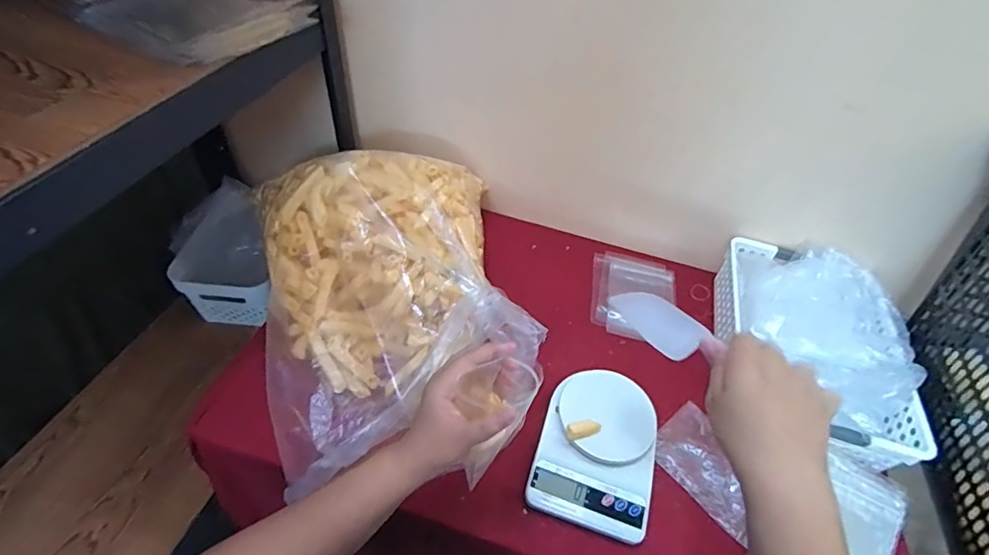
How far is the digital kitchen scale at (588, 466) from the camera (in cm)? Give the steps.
Endpoints: (602, 369), (602, 534)
Real span ≈ 18.8 cm
Span in the image = 534 - 369 = 165 px
Focal length ≈ 480 px
Depth = focal length · real span / span in the image = 480 · 18.8 / 165 = 54.7 cm
